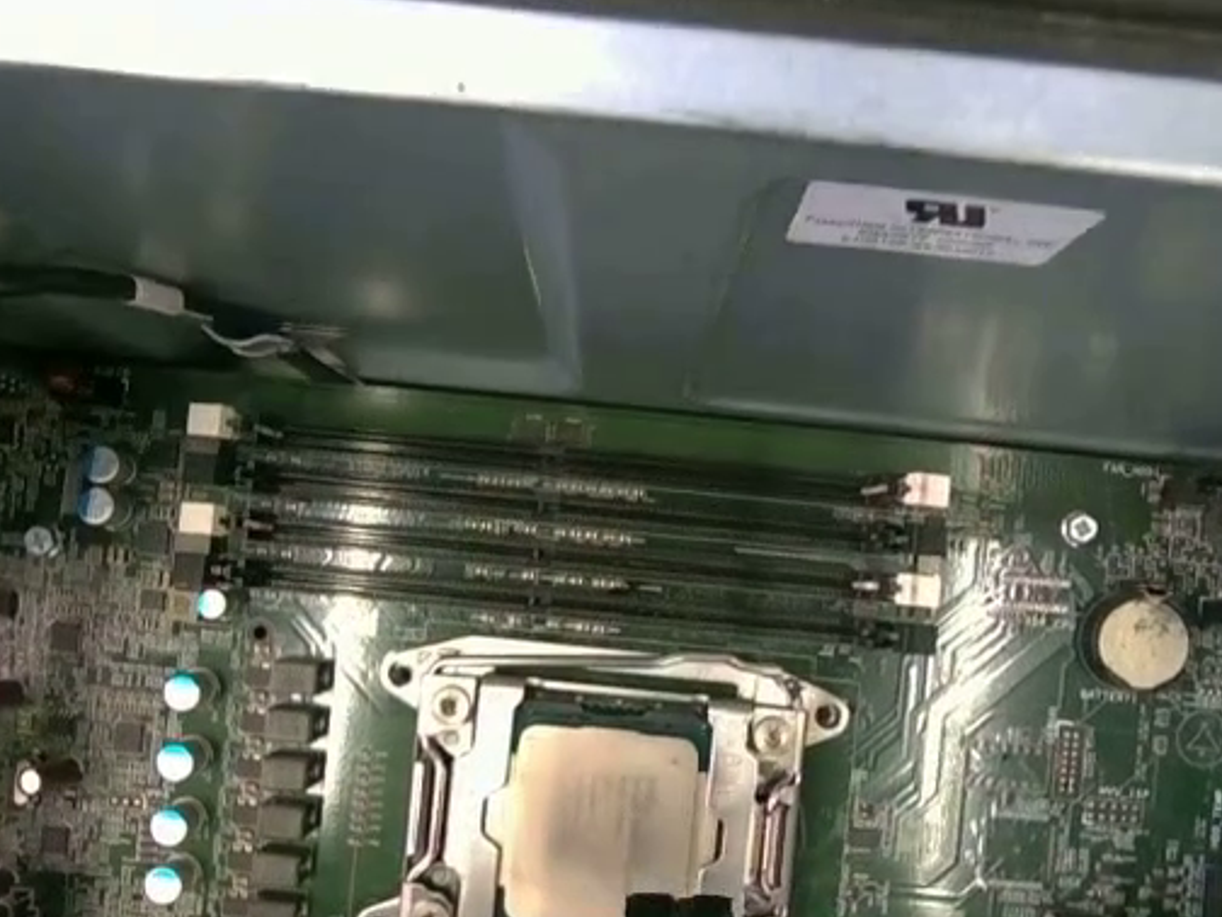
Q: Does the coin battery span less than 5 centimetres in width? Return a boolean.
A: true
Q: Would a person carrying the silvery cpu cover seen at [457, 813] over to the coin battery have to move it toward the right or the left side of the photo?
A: right
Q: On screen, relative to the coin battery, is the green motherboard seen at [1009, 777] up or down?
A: down
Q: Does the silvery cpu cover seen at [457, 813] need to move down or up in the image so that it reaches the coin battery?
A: up
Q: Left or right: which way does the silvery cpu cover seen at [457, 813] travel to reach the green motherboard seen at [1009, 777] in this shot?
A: right
